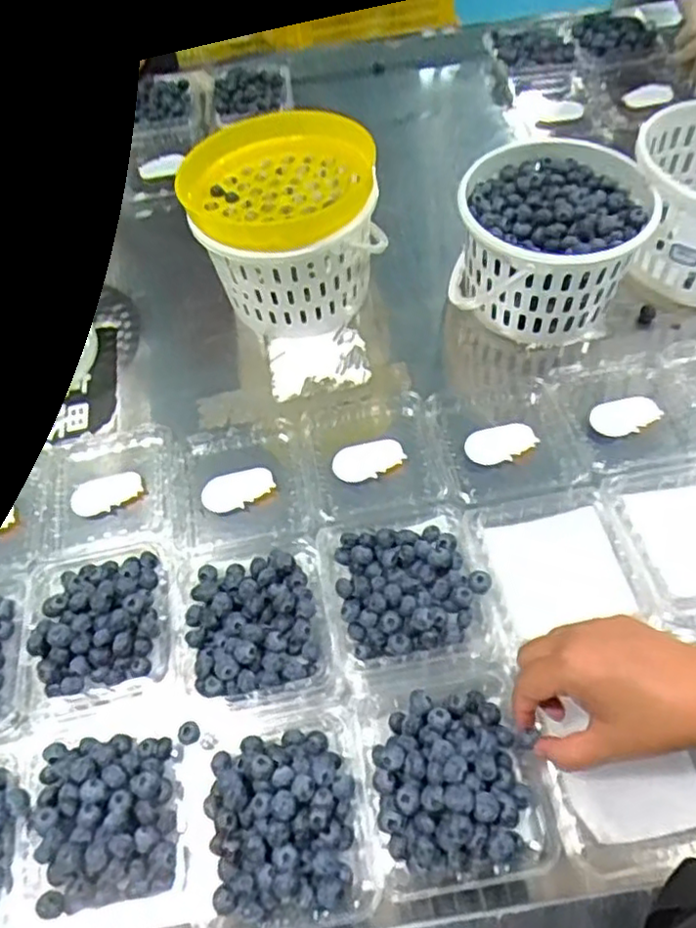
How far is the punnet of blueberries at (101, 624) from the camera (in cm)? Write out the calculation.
Endpoints: (91, 563), (91, 688)
Physical span ≈ 9.6 cm
Span in the image = 688 − 563 = 125 px
Focal length ≈ 690 px
Depth = focal length × physical span ÷ span in the image = 690 × 9.6 ÷ 125 = 53.0 cm
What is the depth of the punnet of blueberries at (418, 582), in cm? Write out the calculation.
Endpoints: (326, 603), (491, 577)
Physical span ≈ 12.6 cm
Span in the image = √((491 − 326)² + (603 − 577)²) = 167 px
Depth = focal length × physical span ÷ span in the image = 690 × 12.6 ÷ 167 = 52.1 cm
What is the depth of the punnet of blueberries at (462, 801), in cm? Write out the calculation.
Endpoints: (463, 679), (463, 892)
Physical span ≈ 14.0 cm
Span in the image = 892 − 679 = 213 px
Depth = focal length × physical span ÷ span in the image = 690 × 14.0 ÷ 213 = 45.4 cm
